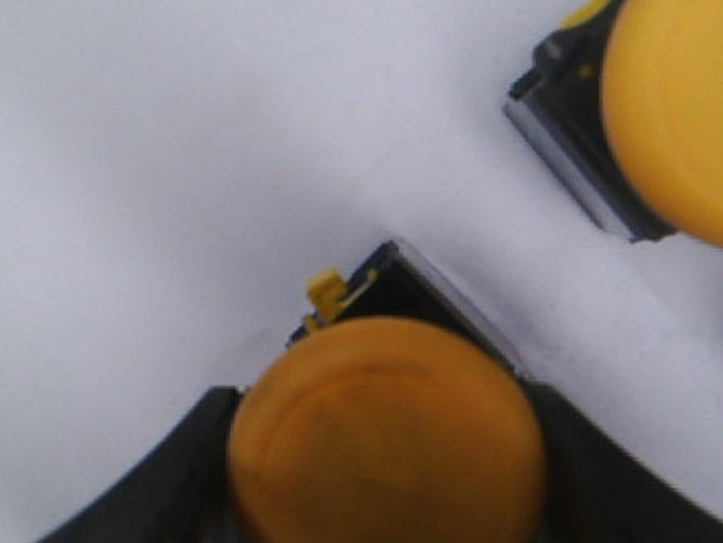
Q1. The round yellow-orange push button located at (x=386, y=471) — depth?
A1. 9.4 centimeters

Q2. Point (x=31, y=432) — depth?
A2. 17.4 centimeters

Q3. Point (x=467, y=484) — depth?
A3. 9.4 centimeters

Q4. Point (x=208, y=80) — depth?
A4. 16.4 centimeters

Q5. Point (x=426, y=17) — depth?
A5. 16.0 centimeters

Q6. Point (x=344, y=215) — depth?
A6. 16.5 centimeters

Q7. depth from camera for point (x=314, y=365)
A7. 9.7 centimeters

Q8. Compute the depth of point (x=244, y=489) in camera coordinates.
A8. 9.7 centimeters

